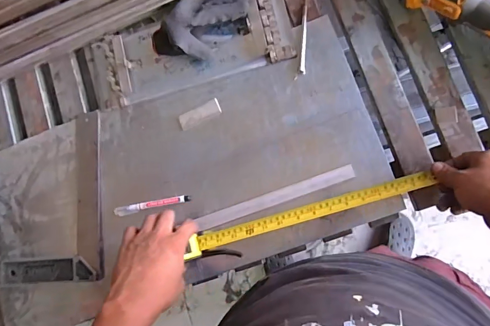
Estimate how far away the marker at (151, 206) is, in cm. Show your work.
Edges: (113, 213), (190, 196)
True size across the view ≈ 13.4 cm
Apparent size = √((190 - 113)² + (213 - 196)²) = 79 px
Focal length ≈ 380 px
Depth = focal length × true size / apparent size = 380 × 13.4 / 79 = 64.5 cm
